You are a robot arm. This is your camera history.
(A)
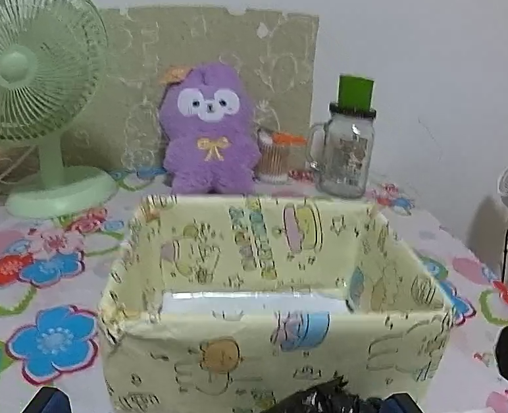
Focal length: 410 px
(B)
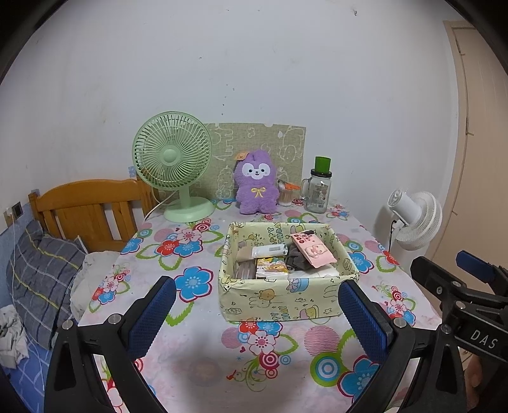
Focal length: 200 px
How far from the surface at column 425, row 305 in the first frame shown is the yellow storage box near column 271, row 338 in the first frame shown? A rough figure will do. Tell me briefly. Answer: Looks like 10 cm.
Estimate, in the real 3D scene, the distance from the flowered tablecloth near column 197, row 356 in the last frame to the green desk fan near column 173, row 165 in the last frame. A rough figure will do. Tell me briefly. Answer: Somewhere around 41 cm.
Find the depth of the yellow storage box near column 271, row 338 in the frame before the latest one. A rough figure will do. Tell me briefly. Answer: About 19 cm.
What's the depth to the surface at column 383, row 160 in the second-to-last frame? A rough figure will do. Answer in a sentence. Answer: That's 76 cm.
